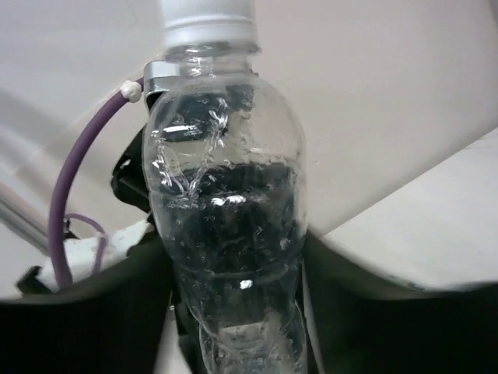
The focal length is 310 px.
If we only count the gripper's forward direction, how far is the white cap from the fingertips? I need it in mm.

24 millimetres

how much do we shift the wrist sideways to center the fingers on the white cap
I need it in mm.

13 millimetres to the left

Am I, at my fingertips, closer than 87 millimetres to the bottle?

Yes

